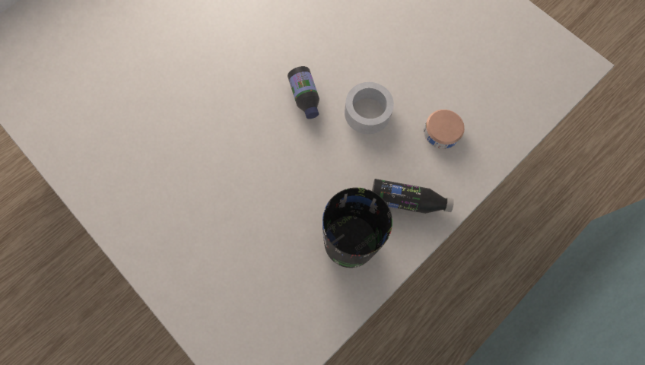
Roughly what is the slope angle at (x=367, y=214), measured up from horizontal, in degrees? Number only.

88

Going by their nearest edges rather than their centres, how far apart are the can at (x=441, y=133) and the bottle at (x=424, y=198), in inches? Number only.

4.3

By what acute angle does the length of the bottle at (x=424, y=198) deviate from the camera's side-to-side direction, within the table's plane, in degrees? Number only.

11

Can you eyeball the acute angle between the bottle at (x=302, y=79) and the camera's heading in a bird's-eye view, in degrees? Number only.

19

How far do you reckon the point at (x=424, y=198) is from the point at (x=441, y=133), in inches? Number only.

6.5

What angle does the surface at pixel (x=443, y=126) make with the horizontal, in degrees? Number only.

0

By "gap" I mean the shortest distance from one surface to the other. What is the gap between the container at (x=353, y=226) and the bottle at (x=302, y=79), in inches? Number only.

9.2

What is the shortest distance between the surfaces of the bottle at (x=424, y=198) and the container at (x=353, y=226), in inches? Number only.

1.3

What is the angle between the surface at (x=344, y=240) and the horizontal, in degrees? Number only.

0

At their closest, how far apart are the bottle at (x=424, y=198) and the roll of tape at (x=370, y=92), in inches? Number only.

4.6

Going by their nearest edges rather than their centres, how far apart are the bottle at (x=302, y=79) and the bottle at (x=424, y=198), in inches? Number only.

7.7

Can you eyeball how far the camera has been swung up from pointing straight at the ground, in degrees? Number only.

18

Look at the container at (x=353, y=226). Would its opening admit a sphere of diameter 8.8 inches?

Nope

